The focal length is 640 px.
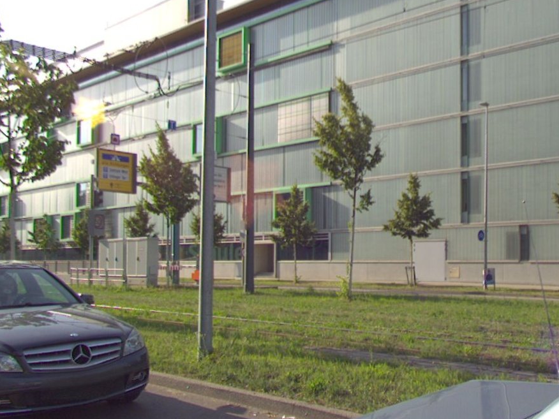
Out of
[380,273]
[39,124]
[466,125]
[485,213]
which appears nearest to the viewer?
[39,124]

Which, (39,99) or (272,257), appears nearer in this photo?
(39,99)

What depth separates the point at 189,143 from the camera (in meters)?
61.3

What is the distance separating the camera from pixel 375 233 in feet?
151

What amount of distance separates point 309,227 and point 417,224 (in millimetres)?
8501

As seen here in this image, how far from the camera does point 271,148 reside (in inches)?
2130

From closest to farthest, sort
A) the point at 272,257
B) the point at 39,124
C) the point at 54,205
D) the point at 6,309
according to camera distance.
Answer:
1. the point at 6,309
2. the point at 39,124
3. the point at 272,257
4. the point at 54,205

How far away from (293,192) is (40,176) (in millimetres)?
32161

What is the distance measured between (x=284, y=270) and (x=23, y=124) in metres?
39.6

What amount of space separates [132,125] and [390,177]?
35.1m

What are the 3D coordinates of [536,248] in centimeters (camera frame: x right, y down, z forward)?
(1556, 229, 3731)

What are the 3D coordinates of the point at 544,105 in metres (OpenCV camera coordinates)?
(16.04, -6.09, 37.64)

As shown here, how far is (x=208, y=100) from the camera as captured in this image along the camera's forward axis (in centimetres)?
822

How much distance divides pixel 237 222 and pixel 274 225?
1314cm

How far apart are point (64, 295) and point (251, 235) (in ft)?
55.1

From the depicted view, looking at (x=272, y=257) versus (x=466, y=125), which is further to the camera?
(x=272, y=257)

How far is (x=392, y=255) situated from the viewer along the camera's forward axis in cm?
4486

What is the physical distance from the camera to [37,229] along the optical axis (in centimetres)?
7268

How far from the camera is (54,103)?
13.5m

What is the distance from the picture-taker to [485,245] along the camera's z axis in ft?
112

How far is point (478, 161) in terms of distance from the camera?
40.6 metres

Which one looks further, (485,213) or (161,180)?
(485,213)

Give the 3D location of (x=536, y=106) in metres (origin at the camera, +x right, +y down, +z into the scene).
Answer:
(15.62, -6.09, 37.93)
